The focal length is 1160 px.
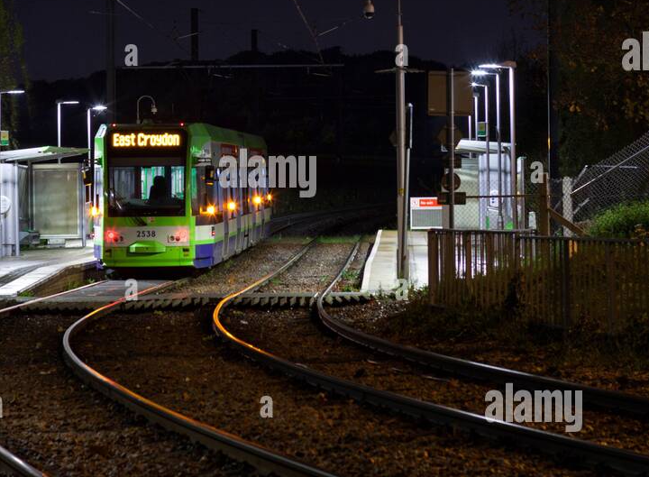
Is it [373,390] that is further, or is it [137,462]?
[373,390]

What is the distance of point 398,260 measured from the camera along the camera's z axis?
2423cm

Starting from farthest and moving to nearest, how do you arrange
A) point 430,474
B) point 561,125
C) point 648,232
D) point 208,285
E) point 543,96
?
point 543,96 > point 561,125 > point 208,285 > point 648,232 > point 430,474

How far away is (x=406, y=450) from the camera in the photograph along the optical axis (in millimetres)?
9178

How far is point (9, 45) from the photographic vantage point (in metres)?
45.3

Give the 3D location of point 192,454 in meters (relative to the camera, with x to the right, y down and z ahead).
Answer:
(-1.04, 1.69, 9.14)

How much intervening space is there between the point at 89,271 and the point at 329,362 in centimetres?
1589

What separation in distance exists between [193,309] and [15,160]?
51.6 ft

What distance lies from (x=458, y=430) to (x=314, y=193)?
68385mm

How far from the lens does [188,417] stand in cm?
1059

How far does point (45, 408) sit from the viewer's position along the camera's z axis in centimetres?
1138

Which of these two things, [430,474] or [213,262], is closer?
[430,474]

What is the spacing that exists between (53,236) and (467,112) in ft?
71.5

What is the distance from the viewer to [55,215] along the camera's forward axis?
38876 millimetres

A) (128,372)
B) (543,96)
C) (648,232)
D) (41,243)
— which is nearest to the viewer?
(128,372)

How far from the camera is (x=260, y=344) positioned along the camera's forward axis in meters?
15.7

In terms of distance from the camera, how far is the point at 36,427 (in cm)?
1038

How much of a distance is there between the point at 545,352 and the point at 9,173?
23263 mm

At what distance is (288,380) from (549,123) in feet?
61.5

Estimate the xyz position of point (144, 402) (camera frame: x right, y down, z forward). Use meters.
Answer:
(-1.68, 1.54, 10.85)

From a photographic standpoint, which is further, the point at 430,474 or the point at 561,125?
the point at 561,125

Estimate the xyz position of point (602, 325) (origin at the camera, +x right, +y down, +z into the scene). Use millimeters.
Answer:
(3363, 1046, 14299)

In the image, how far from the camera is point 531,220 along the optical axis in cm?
3250
